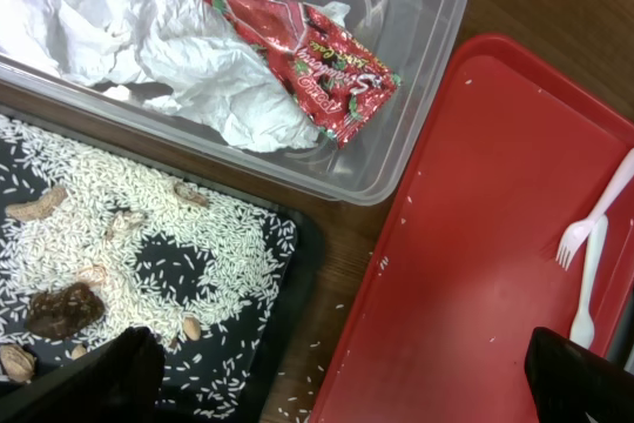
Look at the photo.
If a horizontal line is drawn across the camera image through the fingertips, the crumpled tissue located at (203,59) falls above it.
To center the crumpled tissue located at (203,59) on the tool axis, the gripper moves 8.2 cm to the left and 5.5 cm up.
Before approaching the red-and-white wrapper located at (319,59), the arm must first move 1.5 cm to the left and 5.4 cm up.
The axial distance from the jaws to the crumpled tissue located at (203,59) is 16.8 cm.
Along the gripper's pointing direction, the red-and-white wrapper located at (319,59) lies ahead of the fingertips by 18.1 cm.
